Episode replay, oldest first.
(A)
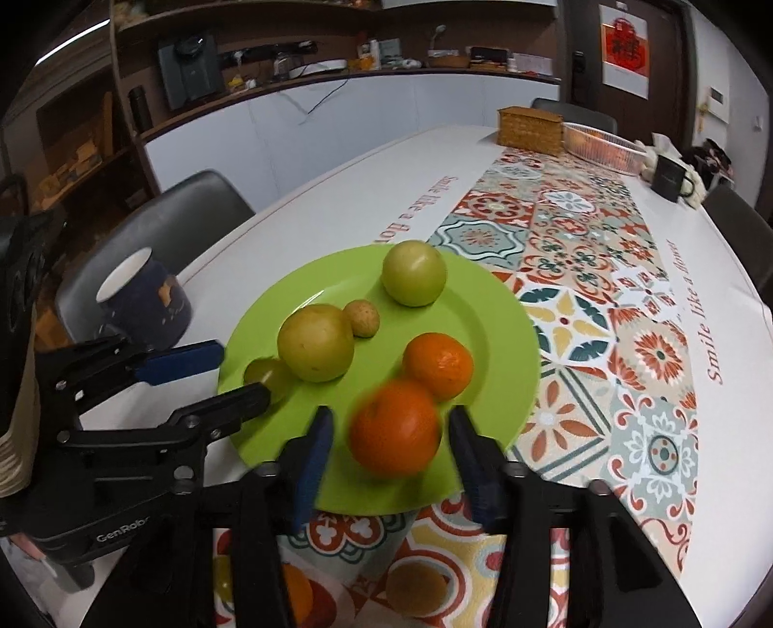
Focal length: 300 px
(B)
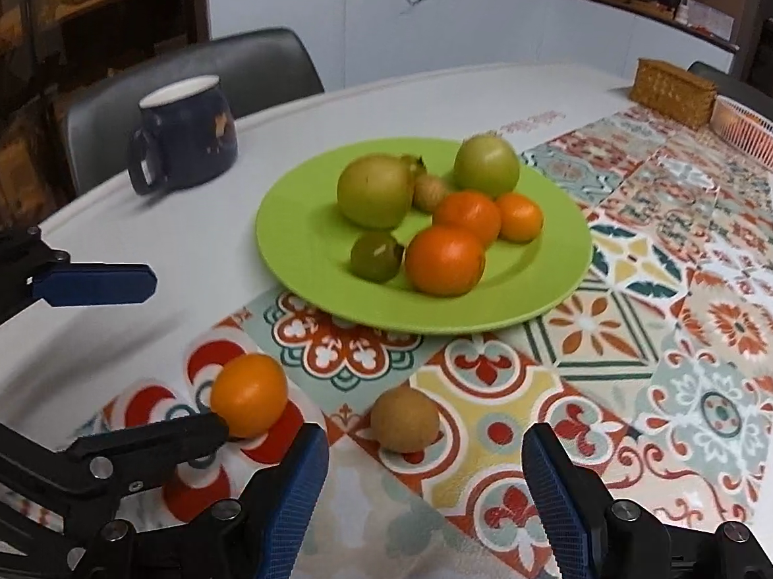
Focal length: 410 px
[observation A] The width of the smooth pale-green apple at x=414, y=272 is 48 millimetres.
